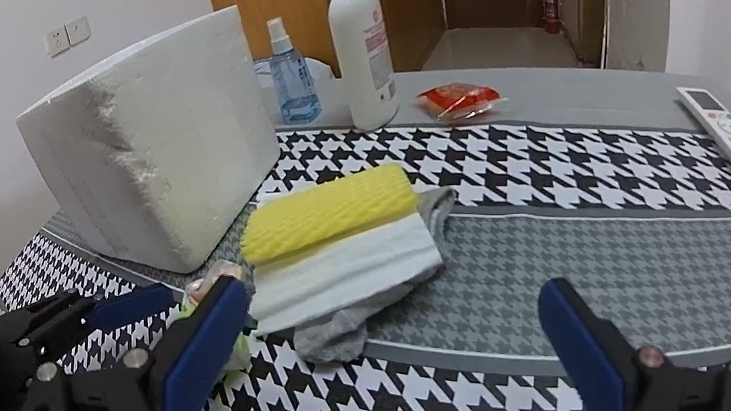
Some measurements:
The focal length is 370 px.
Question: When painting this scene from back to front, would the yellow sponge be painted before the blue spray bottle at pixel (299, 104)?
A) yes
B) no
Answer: B

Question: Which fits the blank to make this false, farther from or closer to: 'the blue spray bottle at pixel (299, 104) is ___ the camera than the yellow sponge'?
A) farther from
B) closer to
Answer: B

